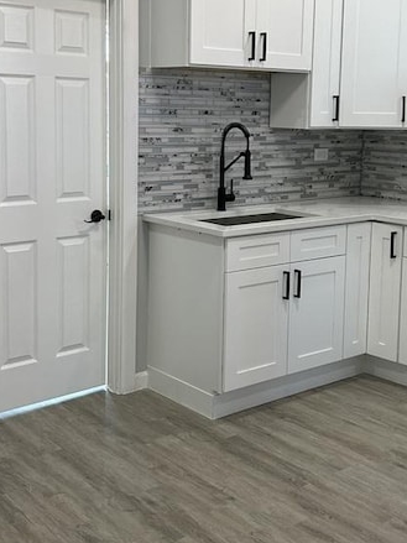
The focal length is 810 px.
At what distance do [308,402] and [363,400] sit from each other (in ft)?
0.92

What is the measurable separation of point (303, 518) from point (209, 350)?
103 cm

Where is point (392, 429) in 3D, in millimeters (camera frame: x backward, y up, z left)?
(-3732, -716, -861)

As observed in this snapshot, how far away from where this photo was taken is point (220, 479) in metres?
3.26

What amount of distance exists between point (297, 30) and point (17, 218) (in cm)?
167

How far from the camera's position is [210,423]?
12.4ft

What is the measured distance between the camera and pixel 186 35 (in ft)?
11.9

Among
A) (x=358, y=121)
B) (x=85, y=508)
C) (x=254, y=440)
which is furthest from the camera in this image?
(x=358, y=121)

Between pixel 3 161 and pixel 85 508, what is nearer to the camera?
pixel 85 508

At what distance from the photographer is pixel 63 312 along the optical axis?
398cm

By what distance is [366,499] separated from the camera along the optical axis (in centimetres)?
311

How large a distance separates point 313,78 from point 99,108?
3.68 ft

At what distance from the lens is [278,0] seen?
391 centimetres

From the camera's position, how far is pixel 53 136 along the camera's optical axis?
3.76 m

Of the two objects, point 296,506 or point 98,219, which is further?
point 98,219

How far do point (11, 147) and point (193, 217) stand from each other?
3.08 feet

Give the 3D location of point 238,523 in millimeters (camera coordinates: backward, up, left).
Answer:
(-2937, -885, -124)

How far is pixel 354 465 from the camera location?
3.38 metres

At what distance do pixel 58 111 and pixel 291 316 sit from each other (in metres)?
1.48

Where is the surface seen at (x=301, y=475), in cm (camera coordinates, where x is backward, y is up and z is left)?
(-329, -81, -39)

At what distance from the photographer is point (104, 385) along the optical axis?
422 centimetres

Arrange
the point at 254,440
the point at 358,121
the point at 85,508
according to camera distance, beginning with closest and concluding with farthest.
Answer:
the point at 85,508
the point at 254,440
the point at 358,121

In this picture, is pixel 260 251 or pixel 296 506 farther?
pixel 260 251
